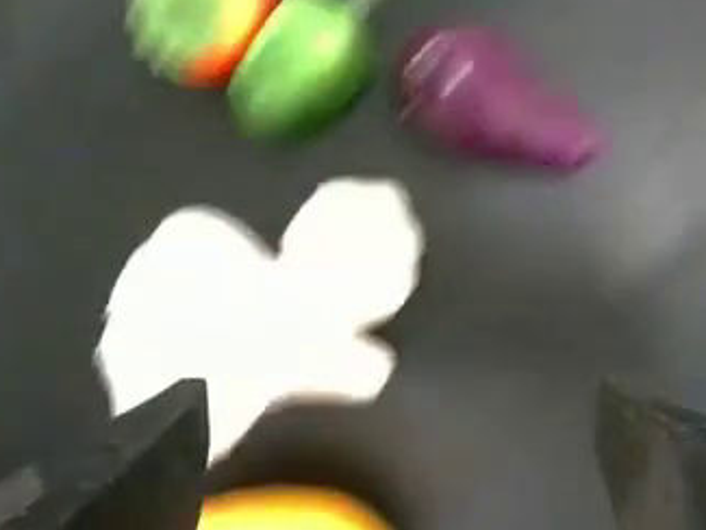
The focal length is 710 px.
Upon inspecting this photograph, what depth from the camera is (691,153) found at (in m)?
0.19

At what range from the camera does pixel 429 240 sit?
20.0 centimetres

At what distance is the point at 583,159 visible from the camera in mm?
187

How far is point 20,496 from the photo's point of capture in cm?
6.6

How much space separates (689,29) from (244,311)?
14.0 cm

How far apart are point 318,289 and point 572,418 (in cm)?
8.1

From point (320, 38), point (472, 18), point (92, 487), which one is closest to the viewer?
point (92, 487)

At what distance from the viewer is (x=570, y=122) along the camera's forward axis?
0.604 feet

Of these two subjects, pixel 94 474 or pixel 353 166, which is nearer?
pixel 94 474

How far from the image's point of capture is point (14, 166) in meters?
0.21

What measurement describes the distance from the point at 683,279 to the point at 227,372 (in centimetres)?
12.5

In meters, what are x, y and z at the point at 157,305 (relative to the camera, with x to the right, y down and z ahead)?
(-0.047, 0.010, 0.168)

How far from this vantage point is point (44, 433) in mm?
218

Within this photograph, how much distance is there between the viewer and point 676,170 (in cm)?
19.2

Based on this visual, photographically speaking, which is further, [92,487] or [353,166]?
[353,166]

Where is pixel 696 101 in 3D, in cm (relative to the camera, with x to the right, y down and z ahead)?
(9.2, -4.4, 19.0)

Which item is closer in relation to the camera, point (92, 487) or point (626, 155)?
point (92, 487)

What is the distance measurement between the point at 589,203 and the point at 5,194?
6.85 inches

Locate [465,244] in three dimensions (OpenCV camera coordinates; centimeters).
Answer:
(3.2, -0.6, 19.9)

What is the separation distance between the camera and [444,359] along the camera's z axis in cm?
20.1

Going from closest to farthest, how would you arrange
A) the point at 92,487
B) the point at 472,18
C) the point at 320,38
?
the point at 92,487, the point at 320,38, the point at 472,18

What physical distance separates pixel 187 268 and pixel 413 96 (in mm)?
72

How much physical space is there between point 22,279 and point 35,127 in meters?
0.05
